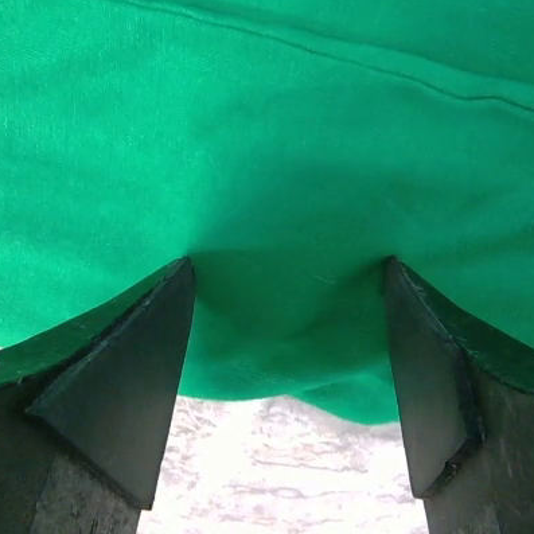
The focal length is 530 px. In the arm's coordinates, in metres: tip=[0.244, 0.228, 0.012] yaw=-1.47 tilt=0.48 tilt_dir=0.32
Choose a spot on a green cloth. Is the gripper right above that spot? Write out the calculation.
Green cloth: pixel (287, 86)
Spot straight below the gripper: (286, 274)
Offset right in the image ≈ 0.001 m
Offset up in the image ≈ 0.052 m
Image right, in the arm's axes = (cos(yaw), sin(yaw)) = (cos(-1.47), sin(-1.47)) = (0.101, -0.995)
Image up, in the arm's axes = (-sin(yaw), cos(yaw)) = (0.995, 0.101)
Move = offset right * image right + offset up * image up = 0.001 * (0.101, -0.995) + 0.052 * (0.995, 0.101) = (0.052, 0.004) m
New position = tip + move = (0.244, 0.228) + (0.052, 0.004) = (0.296, 0.232) m
Length of the move = sqrt(0.052^2 + 0.004^2) = 0.052 m
Lined up (within 0.02 m)? 0.052 >= 0.02, so no
